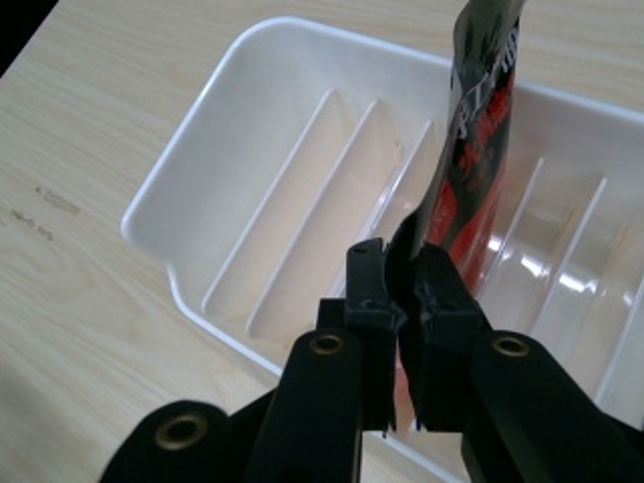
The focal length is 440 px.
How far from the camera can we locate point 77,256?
314 millimetres

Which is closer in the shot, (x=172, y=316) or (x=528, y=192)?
(x=528, y=192)

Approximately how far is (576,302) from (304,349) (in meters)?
0.19

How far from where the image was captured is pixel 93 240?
31.4cm

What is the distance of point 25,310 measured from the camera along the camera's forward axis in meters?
0.31

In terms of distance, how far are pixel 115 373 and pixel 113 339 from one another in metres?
0.02

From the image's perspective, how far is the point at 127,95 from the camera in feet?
1.14

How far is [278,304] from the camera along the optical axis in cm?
19.9

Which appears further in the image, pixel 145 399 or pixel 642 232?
pixel 145 399

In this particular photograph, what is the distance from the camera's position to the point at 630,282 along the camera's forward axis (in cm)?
17.8

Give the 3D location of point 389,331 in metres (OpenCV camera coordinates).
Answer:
(0.012, 0.016, 0.076)

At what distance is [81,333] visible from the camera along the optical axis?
0.29 metres

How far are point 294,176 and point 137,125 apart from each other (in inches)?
7.12

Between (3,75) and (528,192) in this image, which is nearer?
(528,192)

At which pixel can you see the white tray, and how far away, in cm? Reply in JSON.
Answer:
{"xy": [224, 172], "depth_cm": 21.9}

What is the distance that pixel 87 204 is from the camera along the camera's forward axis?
326mm

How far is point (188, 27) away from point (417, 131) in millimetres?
234

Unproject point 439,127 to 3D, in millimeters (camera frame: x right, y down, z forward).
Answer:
(55, -53, 200)
